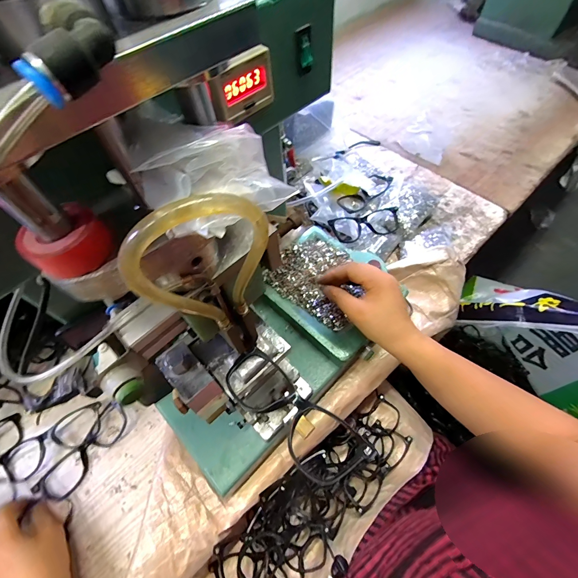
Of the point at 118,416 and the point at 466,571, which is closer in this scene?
the point at 466,571

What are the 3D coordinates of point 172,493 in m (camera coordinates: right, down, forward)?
(-0.146, 0.255, 0.387)

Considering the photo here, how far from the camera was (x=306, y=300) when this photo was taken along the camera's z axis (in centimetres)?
45.4

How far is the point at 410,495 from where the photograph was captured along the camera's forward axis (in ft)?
1.35

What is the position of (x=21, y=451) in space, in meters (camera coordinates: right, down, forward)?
(-0.379, 0.230, 0.440)

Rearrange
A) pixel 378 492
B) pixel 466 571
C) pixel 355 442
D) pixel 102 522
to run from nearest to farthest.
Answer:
pixel 466 571 < pixel 102 522 < pixel 378 492 < pixel 355 442

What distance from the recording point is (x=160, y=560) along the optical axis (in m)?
0.36

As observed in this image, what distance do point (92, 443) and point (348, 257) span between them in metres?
0.46

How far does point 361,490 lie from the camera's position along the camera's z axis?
467mm

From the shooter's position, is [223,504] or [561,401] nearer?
[223,504]

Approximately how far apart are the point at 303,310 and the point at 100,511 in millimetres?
369

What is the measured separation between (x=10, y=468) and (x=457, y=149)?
1176 millimetres

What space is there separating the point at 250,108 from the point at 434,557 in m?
0.37

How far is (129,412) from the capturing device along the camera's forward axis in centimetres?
45.4

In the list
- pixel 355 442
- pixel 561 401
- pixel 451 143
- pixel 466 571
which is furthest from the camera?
pixel 451 143

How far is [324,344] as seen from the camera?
0.41 m

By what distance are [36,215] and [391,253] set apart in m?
0.54

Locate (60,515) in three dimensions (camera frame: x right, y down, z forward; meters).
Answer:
(-0.288, 0.285, 0.391)

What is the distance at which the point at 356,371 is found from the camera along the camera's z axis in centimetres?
46.7

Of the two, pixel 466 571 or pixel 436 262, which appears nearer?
pixel 466 571

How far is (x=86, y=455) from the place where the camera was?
1.415ft

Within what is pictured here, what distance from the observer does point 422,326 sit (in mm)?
496

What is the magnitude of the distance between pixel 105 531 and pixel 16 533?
9.1cm
